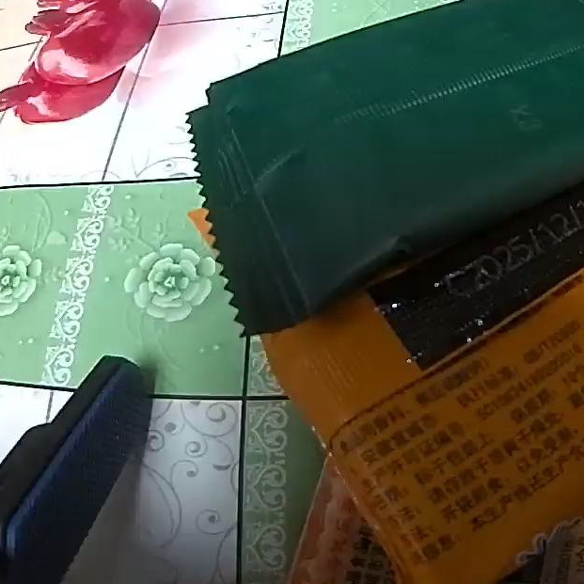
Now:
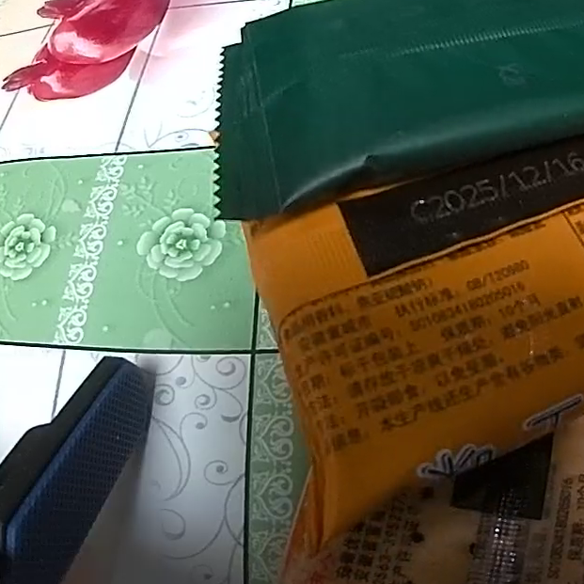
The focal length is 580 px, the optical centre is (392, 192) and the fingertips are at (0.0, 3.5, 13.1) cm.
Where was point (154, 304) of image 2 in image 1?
[142, 345]
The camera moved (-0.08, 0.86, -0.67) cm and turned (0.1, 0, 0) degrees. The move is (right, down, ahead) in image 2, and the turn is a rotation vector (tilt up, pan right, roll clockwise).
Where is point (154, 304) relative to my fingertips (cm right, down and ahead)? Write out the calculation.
In image 1: (142, 345)
Lens distortion: too large to triangulate
Depth ≈ 12.5 cm
Right of the camera ≈ -5.5 cm
Down from the camera ≈ 2.6 cm
Offset = (right, down, depth) − fingertips = (-5.5, 2.6, 12.5) − (0.0, 3.5, 13.1) = (-5.5, -0.9, -0.6) cm
If I closed now, would that point be between the fingertips? no
